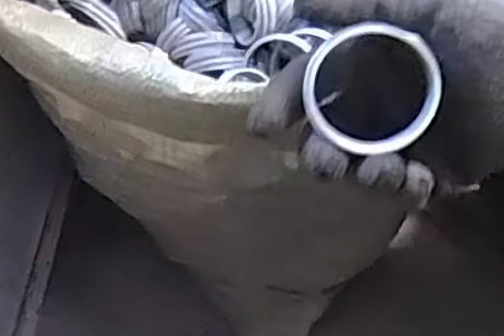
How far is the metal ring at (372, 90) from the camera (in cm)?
32.4
